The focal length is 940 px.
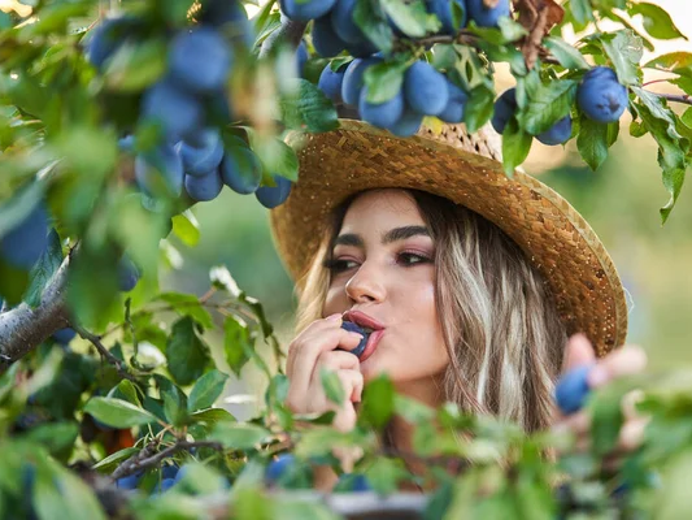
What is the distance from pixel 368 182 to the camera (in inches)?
56.6

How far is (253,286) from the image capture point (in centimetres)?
931

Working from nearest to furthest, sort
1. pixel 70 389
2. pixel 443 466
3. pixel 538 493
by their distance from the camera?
pixel 538 493, pixel 443 466, pixel 70 389

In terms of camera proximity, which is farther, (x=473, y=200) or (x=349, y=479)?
(x=473, y=200)

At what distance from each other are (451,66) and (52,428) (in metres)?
0.42

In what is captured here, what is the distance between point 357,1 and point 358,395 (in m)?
0.61

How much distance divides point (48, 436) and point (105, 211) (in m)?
0.19

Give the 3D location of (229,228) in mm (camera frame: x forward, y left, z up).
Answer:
(9331, 1165, 317)

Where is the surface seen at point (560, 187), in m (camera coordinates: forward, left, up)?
(9.07, -2.08, 0.70)

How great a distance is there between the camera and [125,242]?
0.51m

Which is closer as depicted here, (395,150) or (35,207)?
(35,207)

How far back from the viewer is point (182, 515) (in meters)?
0.48

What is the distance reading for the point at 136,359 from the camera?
121 centimetres

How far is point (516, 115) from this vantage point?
806 mm

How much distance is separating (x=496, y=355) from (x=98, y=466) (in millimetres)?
721

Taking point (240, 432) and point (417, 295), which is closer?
point (240, 432)

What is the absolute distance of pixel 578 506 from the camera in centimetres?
55

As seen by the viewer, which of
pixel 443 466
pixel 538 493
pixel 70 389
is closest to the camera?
pixel 538 493

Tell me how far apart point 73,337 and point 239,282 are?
8.19 meters

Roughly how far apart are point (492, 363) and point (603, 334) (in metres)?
0.19

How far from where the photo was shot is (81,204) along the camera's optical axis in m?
0.48

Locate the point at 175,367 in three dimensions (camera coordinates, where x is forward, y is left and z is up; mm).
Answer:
(1262, 229, -144)

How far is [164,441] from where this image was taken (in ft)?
3.14
